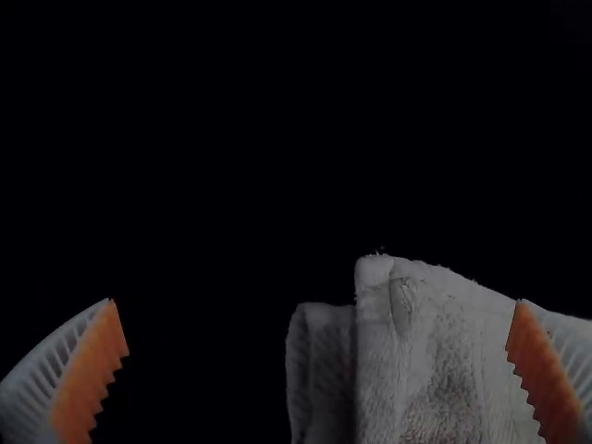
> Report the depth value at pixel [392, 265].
roughly 0.171m
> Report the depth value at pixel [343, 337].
roughly 0.173m
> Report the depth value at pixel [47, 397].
roughly 0.078m
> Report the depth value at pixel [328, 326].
roughly 0.175m
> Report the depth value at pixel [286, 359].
roughly 0.182m
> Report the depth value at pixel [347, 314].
roughly 0.176m
